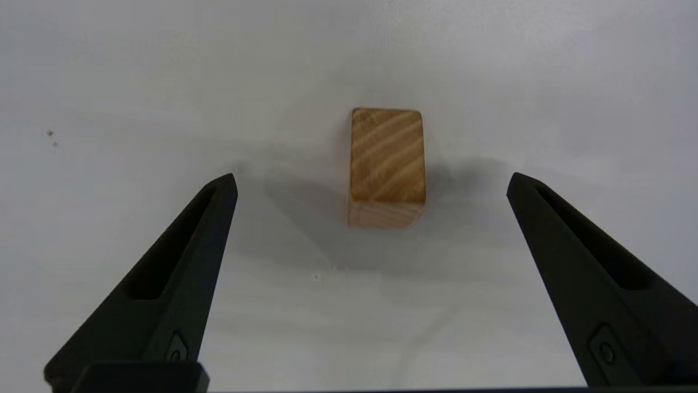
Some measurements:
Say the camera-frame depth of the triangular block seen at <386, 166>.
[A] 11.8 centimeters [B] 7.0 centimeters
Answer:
A
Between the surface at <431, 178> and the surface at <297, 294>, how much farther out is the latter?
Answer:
2.6 centimeters.
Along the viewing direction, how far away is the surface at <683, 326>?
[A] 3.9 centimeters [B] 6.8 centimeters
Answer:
B
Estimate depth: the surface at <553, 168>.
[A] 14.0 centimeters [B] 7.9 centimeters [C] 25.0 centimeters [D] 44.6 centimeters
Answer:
A
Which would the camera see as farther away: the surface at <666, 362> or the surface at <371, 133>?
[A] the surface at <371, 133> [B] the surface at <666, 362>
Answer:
A
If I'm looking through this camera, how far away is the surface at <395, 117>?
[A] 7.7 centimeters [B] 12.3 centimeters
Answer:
B
